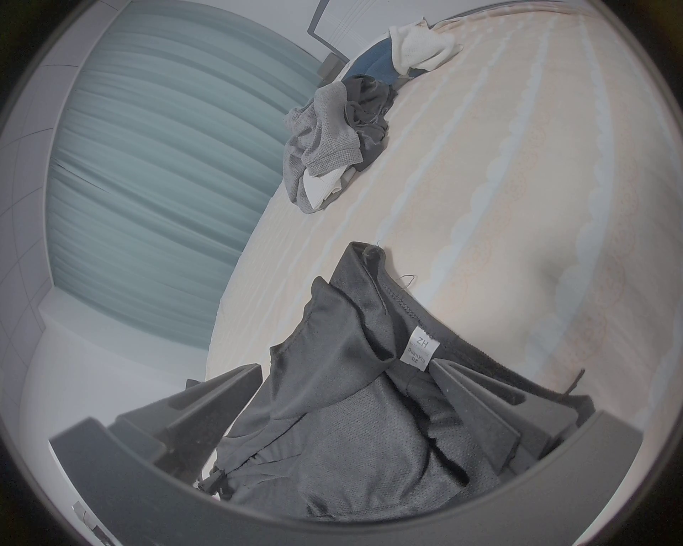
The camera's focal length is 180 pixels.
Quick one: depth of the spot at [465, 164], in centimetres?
12.3 cm.
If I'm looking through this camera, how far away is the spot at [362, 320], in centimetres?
13.6 cm.
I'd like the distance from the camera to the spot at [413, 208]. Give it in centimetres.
15.5 cm.
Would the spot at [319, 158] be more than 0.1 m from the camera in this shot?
Yes.
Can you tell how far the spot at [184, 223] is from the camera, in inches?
48.5 in.
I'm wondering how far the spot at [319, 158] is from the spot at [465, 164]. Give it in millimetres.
184 mm.
